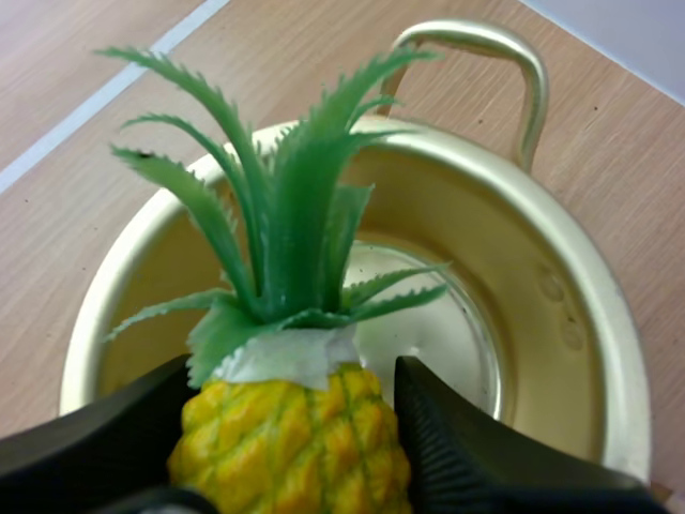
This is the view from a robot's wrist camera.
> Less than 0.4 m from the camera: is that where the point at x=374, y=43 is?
yes
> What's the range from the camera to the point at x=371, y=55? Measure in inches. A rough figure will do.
9 in
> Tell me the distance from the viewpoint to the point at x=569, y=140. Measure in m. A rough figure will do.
0.20 m
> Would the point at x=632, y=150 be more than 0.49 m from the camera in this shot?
no
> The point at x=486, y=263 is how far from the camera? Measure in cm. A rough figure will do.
16 cm
